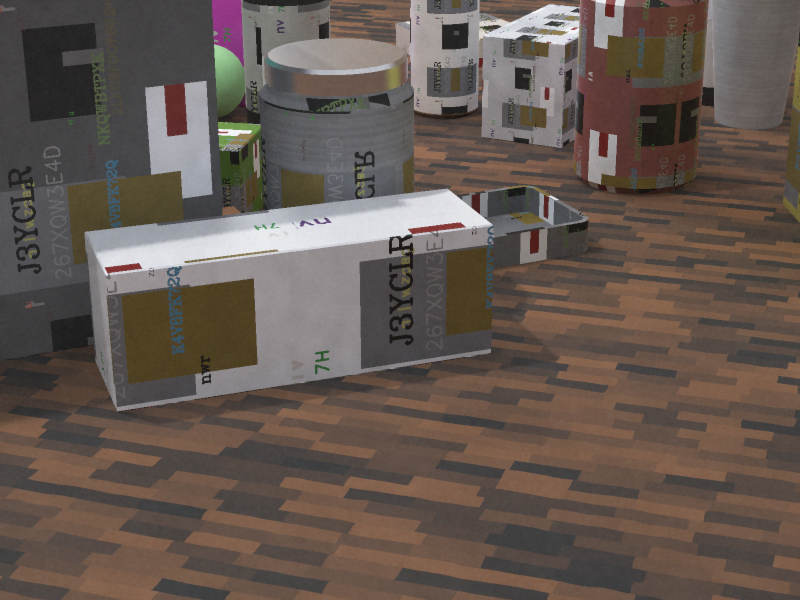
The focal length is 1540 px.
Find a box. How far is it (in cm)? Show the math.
Location: (288, 296)
Endpoints: (92, 323), (492, 275)
Apparent size = sqrt((492 - 92)^2 + (323 - 275)^2) = 403 px
Real size ≈ 19.8 cm
Distance = focal length * real size / apparent size = 1540 * 19.8 / 403 = 75.7 cm
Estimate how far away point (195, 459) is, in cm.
68.1
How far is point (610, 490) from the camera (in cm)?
65.4
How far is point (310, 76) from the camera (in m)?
0.77
